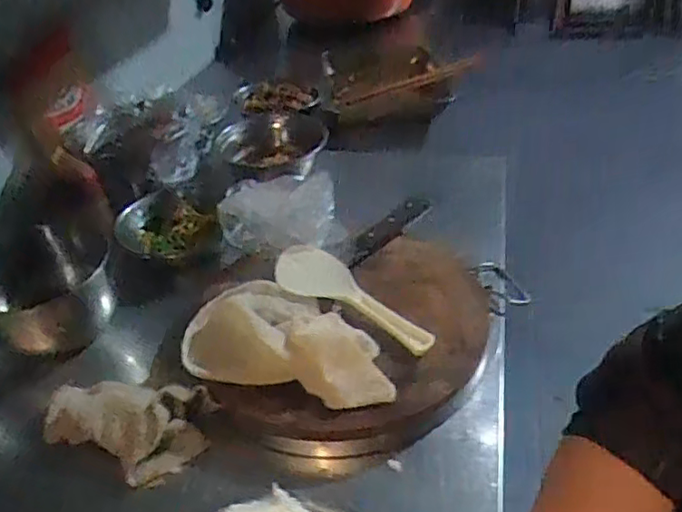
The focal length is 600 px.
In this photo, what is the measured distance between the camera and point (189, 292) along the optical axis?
86.5cm

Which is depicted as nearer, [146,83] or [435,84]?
[435,84]

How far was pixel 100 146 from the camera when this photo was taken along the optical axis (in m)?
0.863

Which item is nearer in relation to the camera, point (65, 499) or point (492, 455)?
point (492, 455)

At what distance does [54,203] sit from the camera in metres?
1.050

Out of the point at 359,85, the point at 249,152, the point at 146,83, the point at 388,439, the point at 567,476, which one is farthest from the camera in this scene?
the point at 146,83

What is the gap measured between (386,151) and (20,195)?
663 mm

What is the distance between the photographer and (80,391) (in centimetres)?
67.2

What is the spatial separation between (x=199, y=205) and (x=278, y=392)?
44.5cm

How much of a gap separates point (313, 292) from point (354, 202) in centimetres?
47.7

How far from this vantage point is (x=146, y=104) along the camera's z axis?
3.074ft

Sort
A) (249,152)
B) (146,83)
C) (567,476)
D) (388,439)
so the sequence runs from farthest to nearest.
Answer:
(146,83)
(249,152)
(388,439)
(567,476)

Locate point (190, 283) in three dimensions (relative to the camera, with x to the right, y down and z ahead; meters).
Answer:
(-0.215, 0.040, 0.855)

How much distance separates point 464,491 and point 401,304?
21.7 centimetres

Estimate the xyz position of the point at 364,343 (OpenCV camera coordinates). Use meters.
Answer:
(0.025, 0.094, 0.643)

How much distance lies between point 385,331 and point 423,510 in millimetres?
186

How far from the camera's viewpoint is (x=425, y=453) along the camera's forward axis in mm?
613

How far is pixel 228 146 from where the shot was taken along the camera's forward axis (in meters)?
1.023

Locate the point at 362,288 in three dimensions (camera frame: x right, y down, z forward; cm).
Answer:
(2.5, 3.8, 71.1)

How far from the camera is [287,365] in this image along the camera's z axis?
1.983 feet

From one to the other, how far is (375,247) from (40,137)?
588mm

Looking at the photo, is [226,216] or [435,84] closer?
[226,216]

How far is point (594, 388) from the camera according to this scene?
0.395 m
